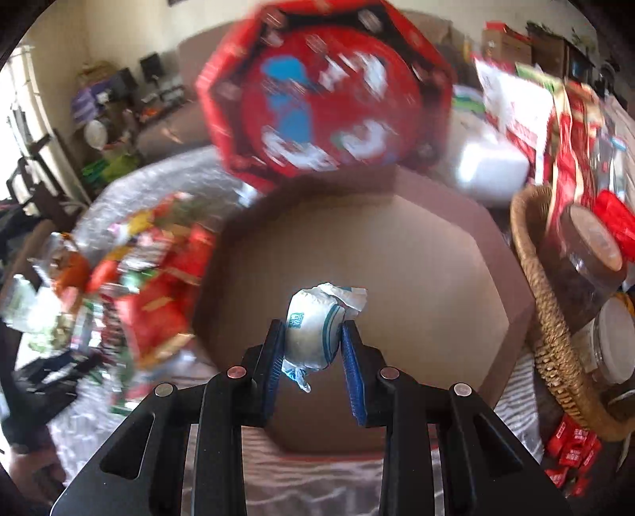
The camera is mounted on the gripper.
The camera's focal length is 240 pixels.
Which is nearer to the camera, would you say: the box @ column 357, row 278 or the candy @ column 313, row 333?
The candy
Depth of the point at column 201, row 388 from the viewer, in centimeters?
Roughly 6.9 cm
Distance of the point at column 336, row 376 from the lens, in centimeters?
Roughly 16.6 cm
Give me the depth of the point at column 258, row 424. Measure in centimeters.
Roughly 6.2 cm
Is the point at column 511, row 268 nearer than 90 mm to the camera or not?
No
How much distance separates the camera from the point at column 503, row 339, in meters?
Roughly 0.149 m
